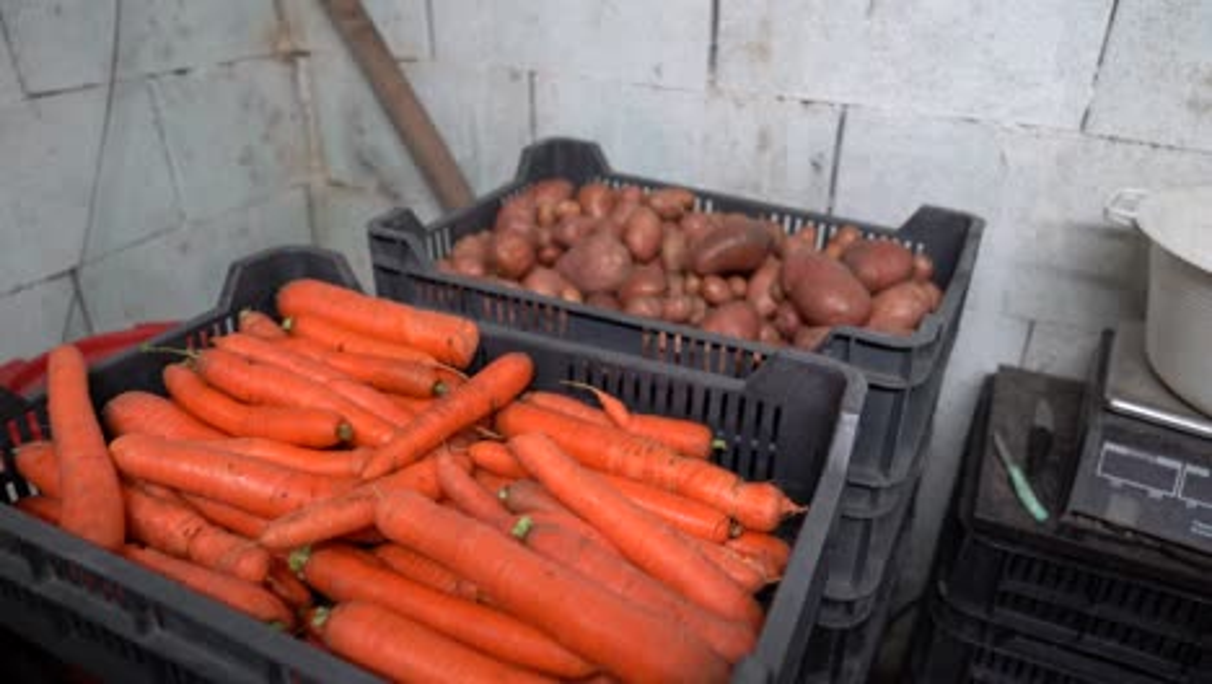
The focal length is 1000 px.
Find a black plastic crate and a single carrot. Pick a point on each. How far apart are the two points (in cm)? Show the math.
Black plastic crate: pixel (697, 348), depth ≈ 86.2 cm
Single carrot: pixel (653, 465), depth ≈ 78.9 cm
Gap in the image plane ≈ 10.0 cm
Depth gap = 86.2 - 78.9 = 7.3 cm
Distance = √(gap in the image plane² + depth gap²) = √(10.0² + 7.3²) = 12.4 cm
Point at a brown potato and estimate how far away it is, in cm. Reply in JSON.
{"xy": [731, 247], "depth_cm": 100.6}
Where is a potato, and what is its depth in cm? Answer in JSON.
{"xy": [824, 291], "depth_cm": 92.5}
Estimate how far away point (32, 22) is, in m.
1.137
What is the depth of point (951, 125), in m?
1.106
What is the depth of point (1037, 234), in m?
1.107
